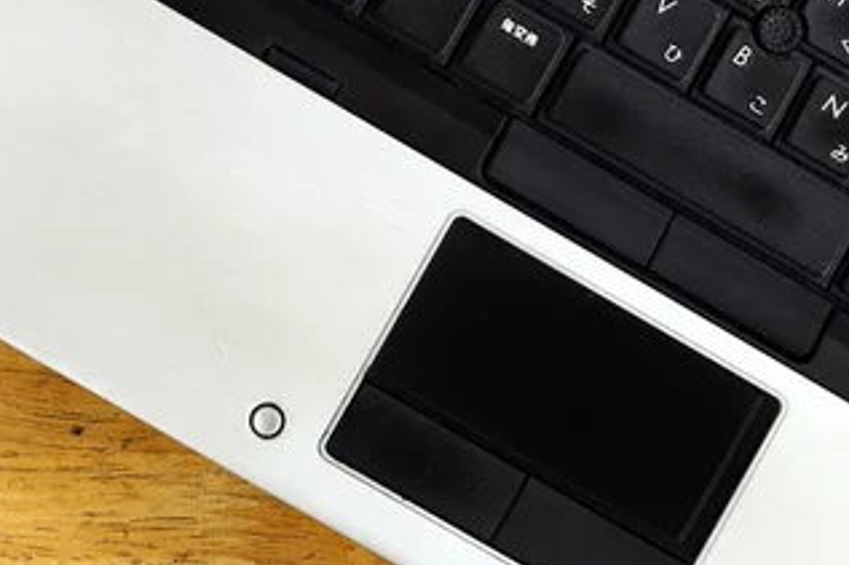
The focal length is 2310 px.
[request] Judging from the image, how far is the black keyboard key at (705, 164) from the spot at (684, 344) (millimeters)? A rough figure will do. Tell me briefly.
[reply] 35 mm or so.
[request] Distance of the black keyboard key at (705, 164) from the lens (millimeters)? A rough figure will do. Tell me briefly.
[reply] 440 mm.
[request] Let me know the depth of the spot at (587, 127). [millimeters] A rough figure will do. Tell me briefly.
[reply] About 437 mm.
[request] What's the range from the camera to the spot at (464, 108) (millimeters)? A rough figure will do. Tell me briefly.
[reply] The spot at (464, 108) sits about 436 mm away.
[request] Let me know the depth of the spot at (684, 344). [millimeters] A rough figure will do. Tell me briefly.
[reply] I'd estimate 441 mm.
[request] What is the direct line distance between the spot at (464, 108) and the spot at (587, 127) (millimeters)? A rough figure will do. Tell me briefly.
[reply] That's roughly 24 mm.
